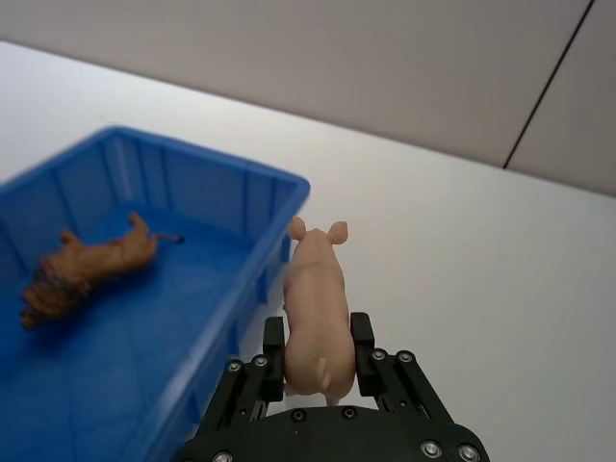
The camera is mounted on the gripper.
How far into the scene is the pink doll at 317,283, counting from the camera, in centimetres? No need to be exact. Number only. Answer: 17
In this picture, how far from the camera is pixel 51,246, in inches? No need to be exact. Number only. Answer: 11
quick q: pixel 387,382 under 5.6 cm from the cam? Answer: no
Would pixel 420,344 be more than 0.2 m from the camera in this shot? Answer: yes
